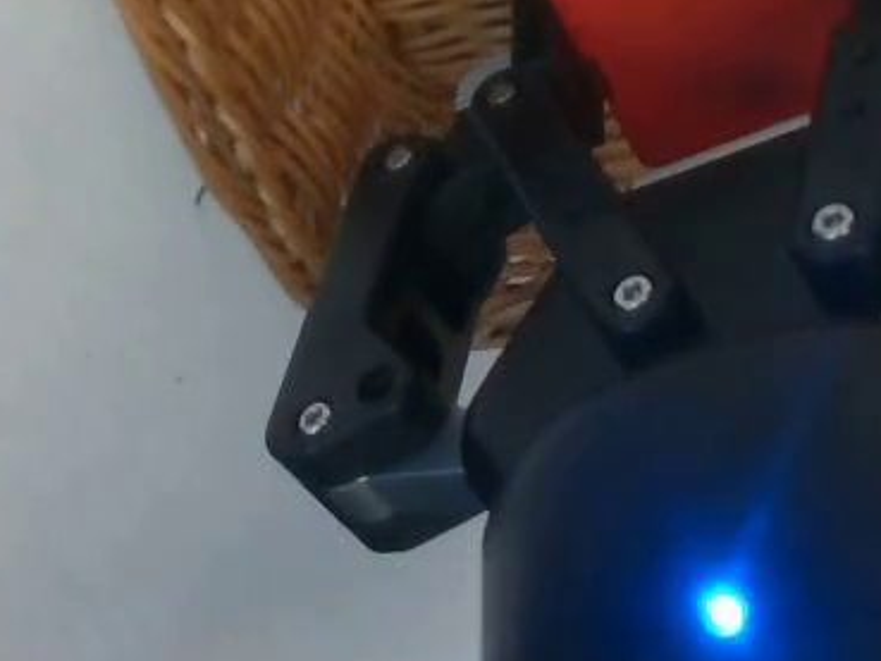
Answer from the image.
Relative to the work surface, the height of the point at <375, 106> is 1.0 inches.
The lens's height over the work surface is 12.0 inches.
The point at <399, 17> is 0.6 inches above the work surface.
